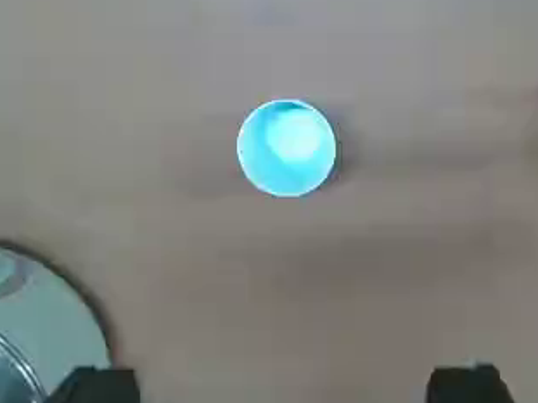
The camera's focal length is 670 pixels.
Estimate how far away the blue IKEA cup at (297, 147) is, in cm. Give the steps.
True span ≈ 8.2 cm
Endpoints: (237, 147), (336, 147)
Span in pixels = 336 − 237 = 99 px
Distance = focal length × true span ÷ span in pixels = 670 × 8.2 ÷ 99 = 55.5 cm
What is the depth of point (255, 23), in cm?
58.3
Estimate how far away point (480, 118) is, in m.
0.60
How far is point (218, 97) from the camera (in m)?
0.60
